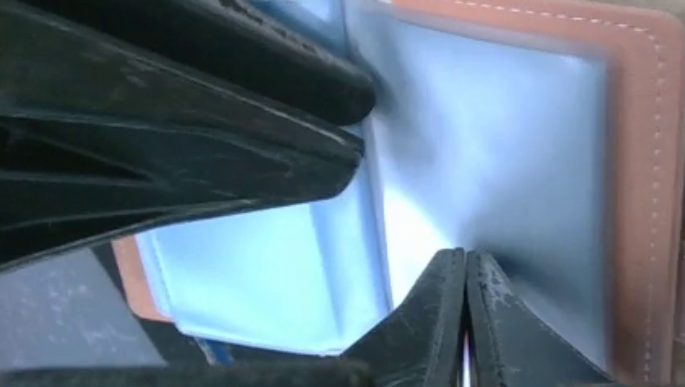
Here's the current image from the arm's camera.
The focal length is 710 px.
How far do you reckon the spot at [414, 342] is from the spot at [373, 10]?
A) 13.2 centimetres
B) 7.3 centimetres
B) 7.3 centimetres
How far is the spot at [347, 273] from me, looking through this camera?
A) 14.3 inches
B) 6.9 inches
B) 6.9 inches
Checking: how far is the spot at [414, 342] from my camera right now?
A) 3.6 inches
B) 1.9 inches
A) 3.6 inches
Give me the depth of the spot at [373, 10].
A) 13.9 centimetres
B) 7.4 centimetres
A) 13.9 centimetres
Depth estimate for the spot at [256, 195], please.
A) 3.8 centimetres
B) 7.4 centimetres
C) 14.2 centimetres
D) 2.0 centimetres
C) 14.2 centimetres
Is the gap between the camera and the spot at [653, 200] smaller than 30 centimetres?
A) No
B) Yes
B) Yes
